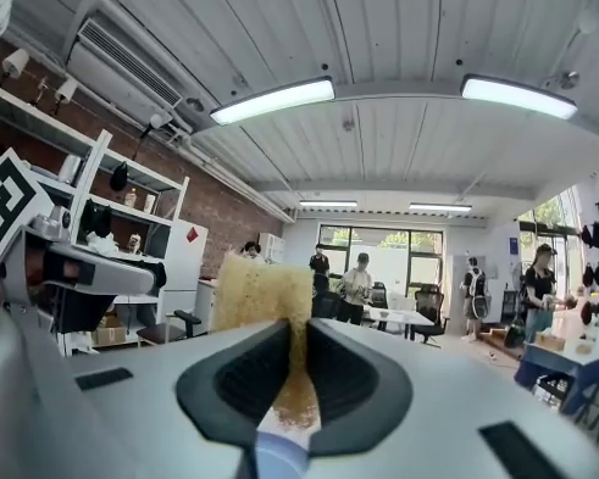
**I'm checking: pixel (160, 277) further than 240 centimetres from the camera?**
No.

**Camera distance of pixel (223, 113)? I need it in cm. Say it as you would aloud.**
One hundred forty-one centimetres.

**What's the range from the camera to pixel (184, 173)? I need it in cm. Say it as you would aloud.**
Two hundred thirty-four centimetres.

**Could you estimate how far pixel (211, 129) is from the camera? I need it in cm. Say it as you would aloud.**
One hundred eighty-nine centimetres.

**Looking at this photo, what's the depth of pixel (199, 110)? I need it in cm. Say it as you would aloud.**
One hundred thirty-eight centimetres.

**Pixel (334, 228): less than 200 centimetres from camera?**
No.

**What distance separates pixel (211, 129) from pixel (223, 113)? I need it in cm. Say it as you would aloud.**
Sixty-three centimetres.

